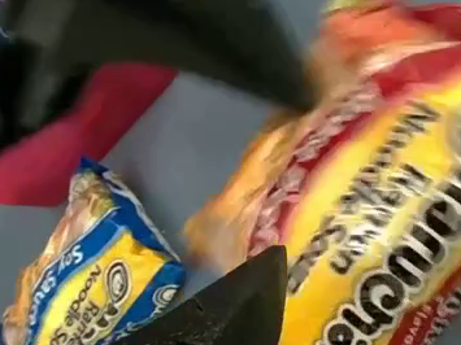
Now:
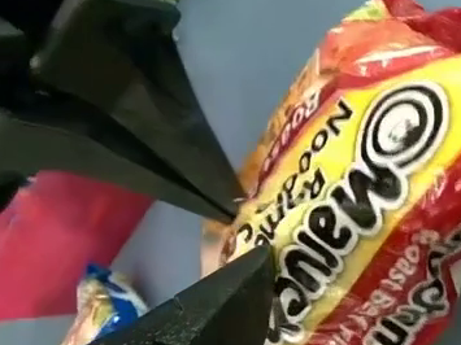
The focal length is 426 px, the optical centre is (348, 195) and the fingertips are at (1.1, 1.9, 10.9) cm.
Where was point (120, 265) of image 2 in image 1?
[112, 161]
